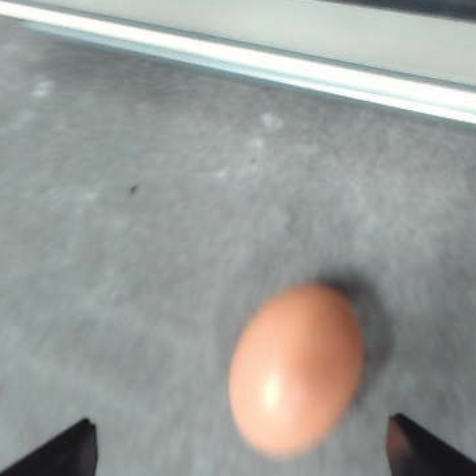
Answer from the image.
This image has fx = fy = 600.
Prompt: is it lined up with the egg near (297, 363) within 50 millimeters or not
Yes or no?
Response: Yes.

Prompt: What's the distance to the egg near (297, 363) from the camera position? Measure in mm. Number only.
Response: 191

